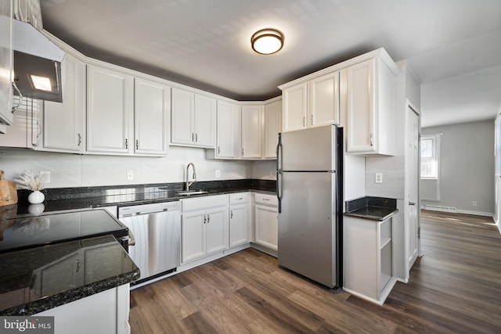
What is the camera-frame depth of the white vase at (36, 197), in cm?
193.2
